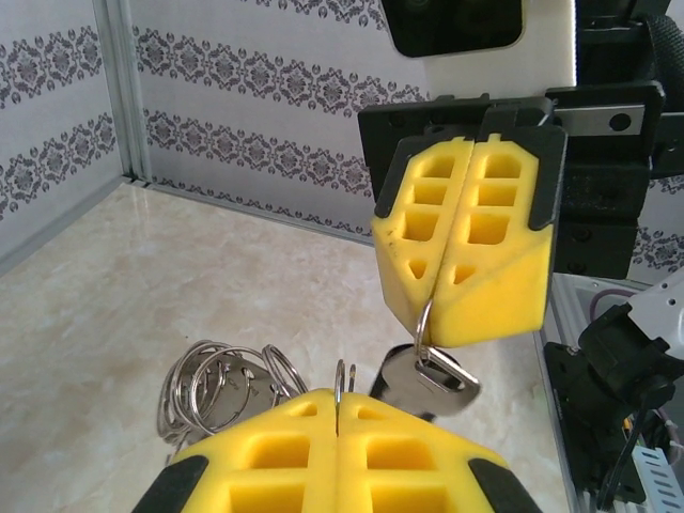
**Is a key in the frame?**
Yes.

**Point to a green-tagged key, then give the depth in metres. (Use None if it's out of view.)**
None

